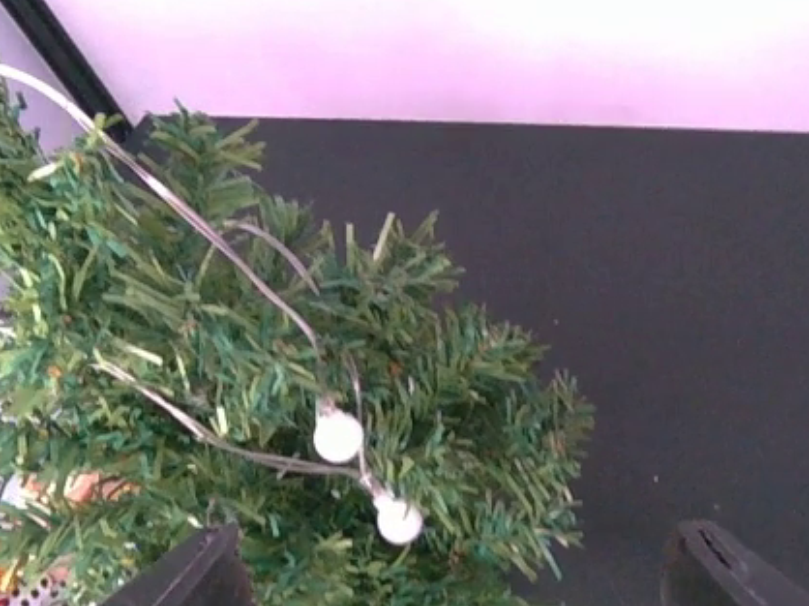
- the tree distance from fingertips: 147 millimeters.
